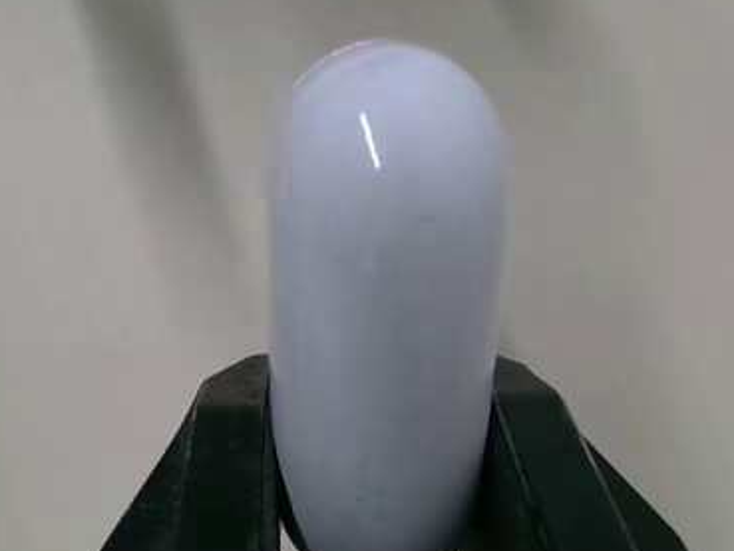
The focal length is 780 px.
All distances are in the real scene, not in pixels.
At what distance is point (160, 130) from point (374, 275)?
0.367ft

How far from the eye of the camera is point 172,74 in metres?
0.164

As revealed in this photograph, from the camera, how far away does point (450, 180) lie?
65 mm

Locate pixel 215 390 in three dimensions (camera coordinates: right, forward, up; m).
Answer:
(-0.016, 0.079, -0.012)

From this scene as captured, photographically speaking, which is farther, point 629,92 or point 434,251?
point 629,92

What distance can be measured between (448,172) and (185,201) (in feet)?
0.333

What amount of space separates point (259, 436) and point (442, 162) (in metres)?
0.030

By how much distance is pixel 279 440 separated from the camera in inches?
2.89

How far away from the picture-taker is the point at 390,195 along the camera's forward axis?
6.4 centimetres

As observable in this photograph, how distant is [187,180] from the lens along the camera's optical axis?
15.8cm

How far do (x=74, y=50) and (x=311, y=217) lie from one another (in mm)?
124

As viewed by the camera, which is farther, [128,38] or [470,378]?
[128,38]

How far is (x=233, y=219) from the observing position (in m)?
0.156

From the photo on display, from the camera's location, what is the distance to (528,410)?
3.00 inches

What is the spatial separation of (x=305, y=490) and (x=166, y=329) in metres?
0.087

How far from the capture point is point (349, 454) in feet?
0.213

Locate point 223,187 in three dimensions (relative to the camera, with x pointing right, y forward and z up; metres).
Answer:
(-0.030, 0.158, 0.018)

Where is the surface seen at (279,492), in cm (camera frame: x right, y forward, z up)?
(-0.9, 7.5, -2.1)

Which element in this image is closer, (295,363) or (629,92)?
(295,363)

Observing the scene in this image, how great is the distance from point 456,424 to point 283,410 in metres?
0.016

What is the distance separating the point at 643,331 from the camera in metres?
0.151
